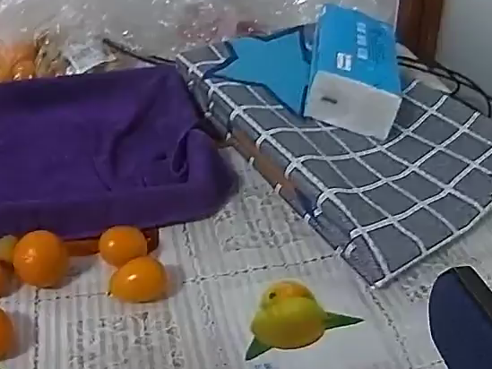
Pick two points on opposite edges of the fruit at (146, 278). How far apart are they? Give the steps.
Real size ≈ 4.2 cm
Endpoints: (109, 278), (168, 278)
Size in the image = 168 − 109 = 59 px
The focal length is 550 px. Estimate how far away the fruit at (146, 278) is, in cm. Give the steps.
Depth = focal length × real size ÷ size in the image = 550 × 4.2 ÷ 59 = 39.2 cm
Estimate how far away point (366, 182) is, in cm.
45.7
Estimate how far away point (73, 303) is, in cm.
38.2
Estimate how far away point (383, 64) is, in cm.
52.1
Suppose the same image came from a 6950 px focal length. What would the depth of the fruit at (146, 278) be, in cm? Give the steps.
Depth = focal length × real size ÷ size in the image = 6950 × 4.2 ÷ 59 = 494.7 cm
